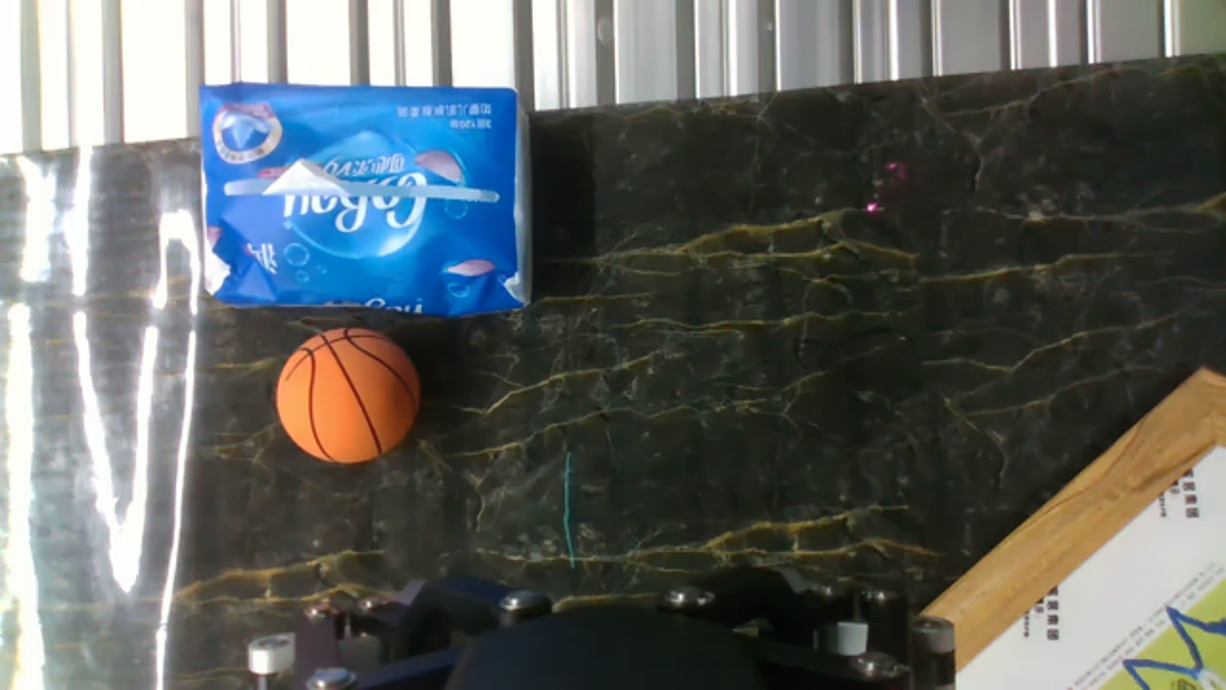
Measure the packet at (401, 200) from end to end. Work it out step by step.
Real size ~ 13.8 cm
Endpoints: (203, 196), (527, 203)
Size in pixels = sqrt((527 - 203)**2 + (203 - 196)**2) = 324 px
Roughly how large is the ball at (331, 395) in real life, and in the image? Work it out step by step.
Real size ~ 5.9 cm
Endpoints: (276, 395), (418, 395)
Size in pixels = 418 - 276 = 142 px
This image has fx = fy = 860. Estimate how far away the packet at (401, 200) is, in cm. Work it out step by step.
Distance = focal length * real size / size in pixels = 860 * 13.8 / 324 = 36.6 cm
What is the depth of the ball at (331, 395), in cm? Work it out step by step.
Distance = focal length * real size / size in pixels = 860 * 5.9 / 142 = 35.7 cm
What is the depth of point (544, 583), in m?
0.423
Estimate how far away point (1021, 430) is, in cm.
42.6
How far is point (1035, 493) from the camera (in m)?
0.426
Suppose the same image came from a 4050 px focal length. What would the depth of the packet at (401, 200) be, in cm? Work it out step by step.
Distance = focal length * real size / size in pixels = 4050 * 13.8 / 324 = 172.5 cm
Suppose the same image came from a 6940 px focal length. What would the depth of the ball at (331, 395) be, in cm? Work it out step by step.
Distance = focal length * real size / size in pixels = 6940 * 5.9 / 142 = 288.4 cm
